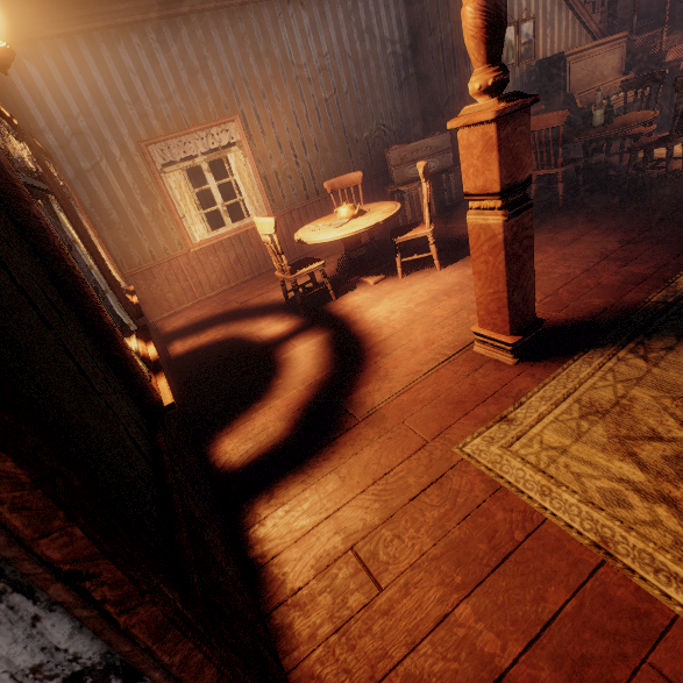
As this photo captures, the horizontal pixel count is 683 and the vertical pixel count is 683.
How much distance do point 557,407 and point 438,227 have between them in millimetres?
4525

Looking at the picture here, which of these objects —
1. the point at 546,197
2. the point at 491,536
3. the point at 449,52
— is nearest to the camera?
the point at 491,536

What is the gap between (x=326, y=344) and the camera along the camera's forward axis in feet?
12.4

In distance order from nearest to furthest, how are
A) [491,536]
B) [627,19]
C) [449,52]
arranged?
[491,536]
[449,52]
[627,19]

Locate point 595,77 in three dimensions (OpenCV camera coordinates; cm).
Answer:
(478, -499, 718)

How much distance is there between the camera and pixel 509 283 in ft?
8.20

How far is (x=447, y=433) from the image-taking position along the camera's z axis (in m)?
2.36

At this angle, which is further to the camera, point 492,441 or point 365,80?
point 365,80

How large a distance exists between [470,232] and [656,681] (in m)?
2.25

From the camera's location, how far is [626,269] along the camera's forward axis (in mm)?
3462

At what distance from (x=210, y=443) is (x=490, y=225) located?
2.56 meters

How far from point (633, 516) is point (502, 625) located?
753mm

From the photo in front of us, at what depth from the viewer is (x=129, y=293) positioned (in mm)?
4257

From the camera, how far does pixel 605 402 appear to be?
2.21m

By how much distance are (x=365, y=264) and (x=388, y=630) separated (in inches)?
160

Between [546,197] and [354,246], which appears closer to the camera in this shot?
[354,246]

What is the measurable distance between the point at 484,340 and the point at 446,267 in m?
2.00

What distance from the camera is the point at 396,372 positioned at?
119 inches

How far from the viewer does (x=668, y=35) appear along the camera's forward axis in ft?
26.4

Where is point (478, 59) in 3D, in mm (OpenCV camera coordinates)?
(736, -1516, 2028)

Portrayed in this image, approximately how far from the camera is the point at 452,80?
6.73 meters

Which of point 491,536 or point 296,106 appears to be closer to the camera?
point 491,536

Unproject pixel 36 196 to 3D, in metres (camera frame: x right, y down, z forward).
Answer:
(-1.76, -0.84, 2.09)
